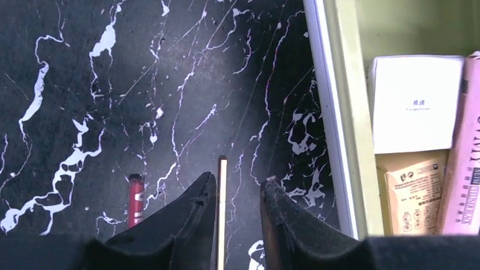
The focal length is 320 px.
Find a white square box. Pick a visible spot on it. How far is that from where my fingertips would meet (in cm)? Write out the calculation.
Where the fingertips would meet: pixel (236, 182), depth ≈ 14.9 cm
White square box: pixel (414, 81), depth ≈ 17.8 cm
Ahead = object depth - fingertip depth = 17.8 - 14.9 = 2.9 cm
Right of the fingertips ≈ 9.9 cm
Down from the fingertips ≈ -5.2 cm
Total distance = √(ahead² + right² + down²) = √(2.9² + 9.9² + (-5.2)²) = 11.6 cm
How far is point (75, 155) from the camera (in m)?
0.261
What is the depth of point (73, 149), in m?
0.259
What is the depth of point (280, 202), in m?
0.105
